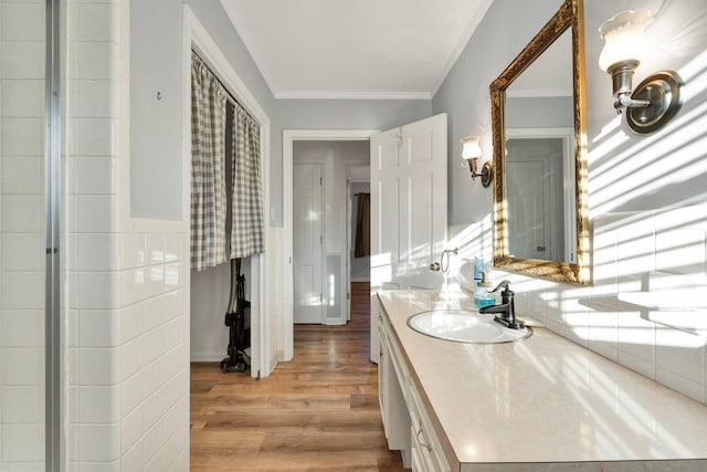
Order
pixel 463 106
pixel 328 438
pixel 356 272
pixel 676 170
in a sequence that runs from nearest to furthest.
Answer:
pixel 676 170
pixel 328 438
pixel 463 106
pixel 356 272

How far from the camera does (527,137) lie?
1487mm

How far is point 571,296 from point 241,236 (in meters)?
1.89

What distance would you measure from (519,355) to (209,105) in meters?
1.91

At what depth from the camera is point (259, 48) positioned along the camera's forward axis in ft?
7.79

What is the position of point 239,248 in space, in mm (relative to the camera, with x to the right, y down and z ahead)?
(-759, 81, 2232)

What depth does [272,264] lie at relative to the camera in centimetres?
288

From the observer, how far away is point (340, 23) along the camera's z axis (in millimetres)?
2084

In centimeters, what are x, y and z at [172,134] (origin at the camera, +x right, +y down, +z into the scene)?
(-73, -41, 136)

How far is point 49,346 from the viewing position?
0.98m

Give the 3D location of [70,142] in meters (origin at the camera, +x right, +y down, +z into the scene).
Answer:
(-0.83, -0.27, 0.98)

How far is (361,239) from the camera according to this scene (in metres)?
7.58

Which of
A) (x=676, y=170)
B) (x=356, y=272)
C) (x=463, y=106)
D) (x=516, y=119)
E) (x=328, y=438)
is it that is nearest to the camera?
(x=676, y=170)

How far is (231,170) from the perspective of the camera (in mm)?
2334

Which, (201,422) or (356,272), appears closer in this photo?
(201,422)

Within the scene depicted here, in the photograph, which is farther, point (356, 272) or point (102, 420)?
point (356, 272)

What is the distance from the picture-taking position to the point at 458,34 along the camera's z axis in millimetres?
2209

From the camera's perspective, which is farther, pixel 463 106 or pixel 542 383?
pixel 463 106

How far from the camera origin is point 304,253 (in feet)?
14.4

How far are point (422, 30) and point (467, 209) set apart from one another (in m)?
1.19

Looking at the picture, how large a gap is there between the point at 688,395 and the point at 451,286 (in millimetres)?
1631

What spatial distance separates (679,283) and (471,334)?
2.57 ft

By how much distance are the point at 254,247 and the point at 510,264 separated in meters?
1.77
